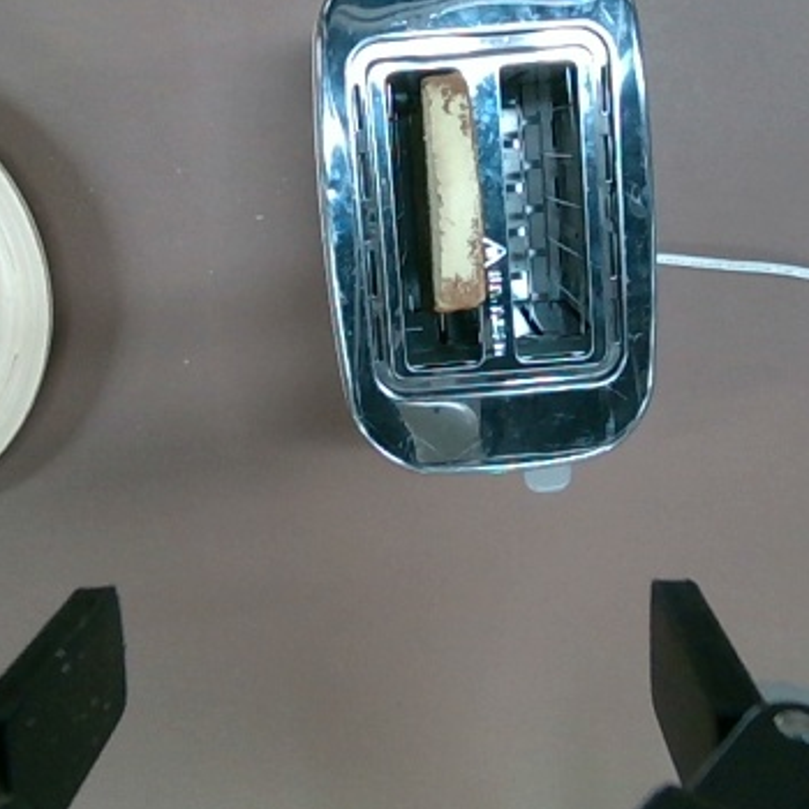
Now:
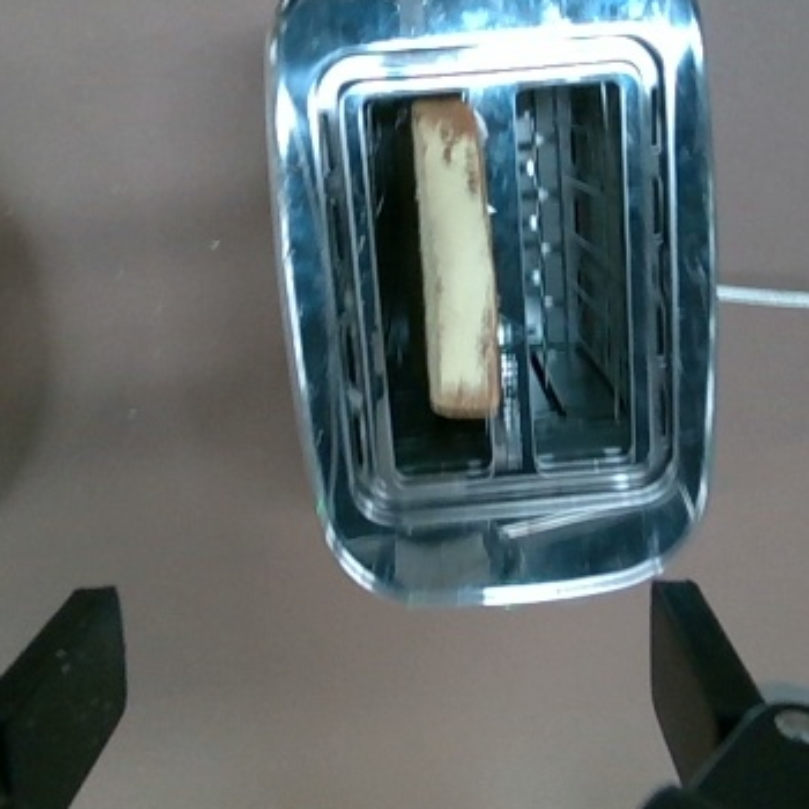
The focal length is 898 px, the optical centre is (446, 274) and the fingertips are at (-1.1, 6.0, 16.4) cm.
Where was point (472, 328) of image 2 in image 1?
[464, 233]
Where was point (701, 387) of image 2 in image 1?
[645, 298]
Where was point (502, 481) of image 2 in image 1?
[491, 372]
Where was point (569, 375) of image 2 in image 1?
[550, 315]
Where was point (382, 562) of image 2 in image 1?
[397, 437]
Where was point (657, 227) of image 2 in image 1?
[608, 174]
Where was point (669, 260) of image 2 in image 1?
[617, 198]
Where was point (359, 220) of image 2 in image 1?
[381, 167]
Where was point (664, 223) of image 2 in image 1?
[613, 170]
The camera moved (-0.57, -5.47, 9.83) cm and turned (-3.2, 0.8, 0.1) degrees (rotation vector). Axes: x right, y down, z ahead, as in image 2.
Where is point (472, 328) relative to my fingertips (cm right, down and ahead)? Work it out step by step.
Match in image 1: (464, 233)
Lens distortion: small
Corrected for the turn = (464, 233) rotated by (3.2, -0.8, -0.1) degrees = (451, 183)
Disparity in y = 183 - 328 = -145 px
Pixels from centre = 183 - 274 = -91 px
Depth = (focal length * move down - pixels from centre * move ahead) / disparity = (898 * (-5.47) - (-91) * 9.83) / (-145) = (-4912.06 - (-894.53)) / (-145) = -4017.53 / (-145) = 27.7 cm
Right of the camera = (x - centre x) * depth / focal length = (472 - 446) * 27.7 / 898 = 0.8 cm
Down from the camera = (y - centre y) * depth / focal length = (328 - 274) * 27.7 / 898 = 1.7 cm
Offset = (right, down, depth) - fingertips = (0.8, 1.7, 27.7) - (-1.1, 6.0, 16.4) = (1.9, -4.3, 11.3) cm
If I closed now, would that point be between the fingertips? no
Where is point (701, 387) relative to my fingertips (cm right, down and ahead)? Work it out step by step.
Match in image 1: (645, 298)
Lens distortion: small
Corrected for the turn = (645, 298) rotated by (3.2, -0.8, -0.1) degrees = (632, 248)
Disparity in y = 248 - 387 = -139 px
Pixels from centre = 248 - 274 = -26 px
Depth = (focal length * move down - pixels from centre * move ahead) / disparity = (898 * (-5.47) - (-26) * 9.83) / (-139) = (-4912.06 - (-255.58)) / (-139) = -4656.48 / (-139) = 33.5 cm
Right of the camera = (x - centre x) * depth / focal length = (701 - 446) * 33.5 / 898 = 9.5 cm
Down from the camera = (y - centre y) * depth / focal length = (387 - 274) * 33.5 / 898 = 4.2 cm
Offset = (right, down, depth) - fingertips = (9.5, 4.2, 33.5) - (-1.1, 6.0, 16.4) = (10.6, -1.8, 17.1) cm
If I closed now, would that point be between the fingertips? no
